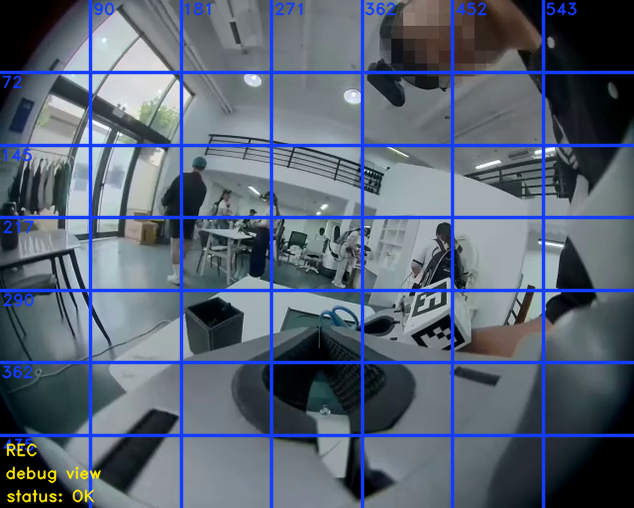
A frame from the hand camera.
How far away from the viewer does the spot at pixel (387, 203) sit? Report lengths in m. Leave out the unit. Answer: 4.03
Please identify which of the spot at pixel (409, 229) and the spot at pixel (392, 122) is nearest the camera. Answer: spot at pixel (409, 229)
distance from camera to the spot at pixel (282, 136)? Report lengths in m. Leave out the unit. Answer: 4.16
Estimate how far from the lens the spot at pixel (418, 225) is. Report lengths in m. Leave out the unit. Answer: 2.62
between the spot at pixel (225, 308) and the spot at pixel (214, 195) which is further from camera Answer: spot at pixel (214, 195)
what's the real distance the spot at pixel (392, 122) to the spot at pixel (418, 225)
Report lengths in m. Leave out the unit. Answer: 4.76
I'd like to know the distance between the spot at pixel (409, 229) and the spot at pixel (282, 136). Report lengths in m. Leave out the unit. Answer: 4.79
